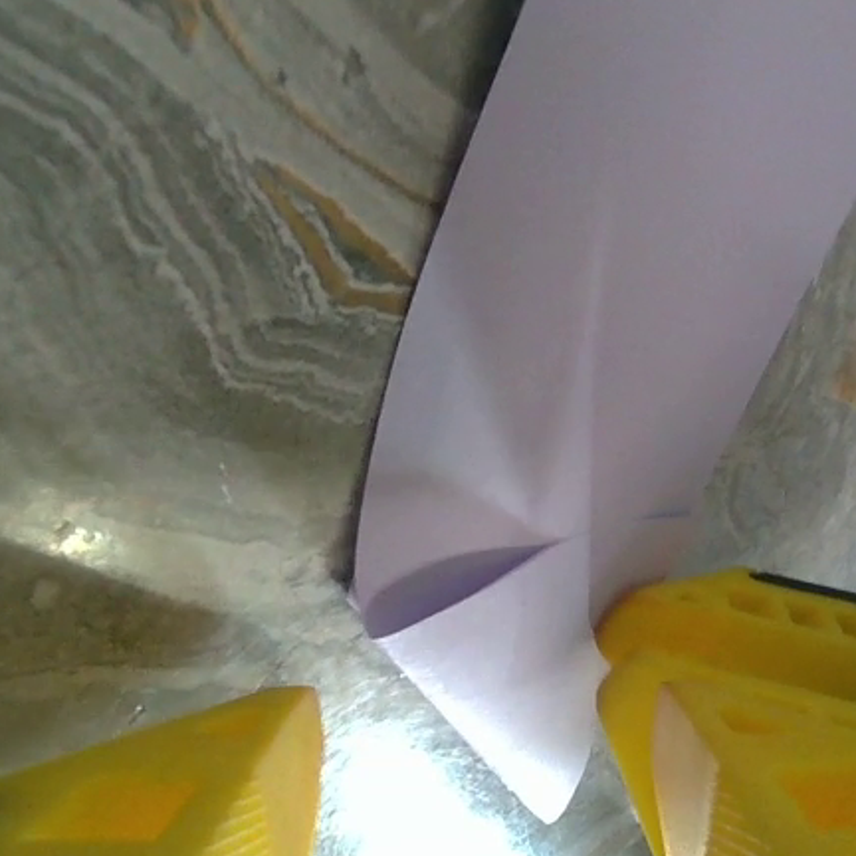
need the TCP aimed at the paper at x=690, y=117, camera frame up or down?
up

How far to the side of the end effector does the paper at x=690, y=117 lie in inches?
right: 1.0

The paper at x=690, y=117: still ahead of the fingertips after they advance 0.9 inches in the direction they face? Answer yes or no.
Yes.

